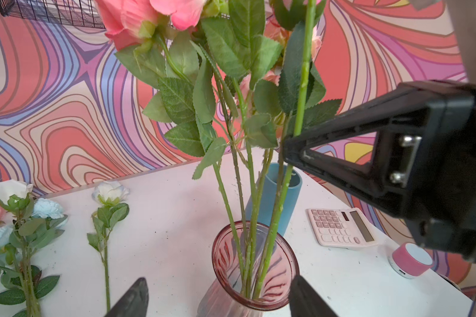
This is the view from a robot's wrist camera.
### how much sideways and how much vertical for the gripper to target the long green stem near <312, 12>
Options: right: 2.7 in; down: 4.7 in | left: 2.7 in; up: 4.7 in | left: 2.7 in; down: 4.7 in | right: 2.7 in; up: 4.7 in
right: 2.7 in; up: 4.7 in

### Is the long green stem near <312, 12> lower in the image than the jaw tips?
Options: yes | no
no

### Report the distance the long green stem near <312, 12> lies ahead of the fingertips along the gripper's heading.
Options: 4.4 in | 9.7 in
4.4 in

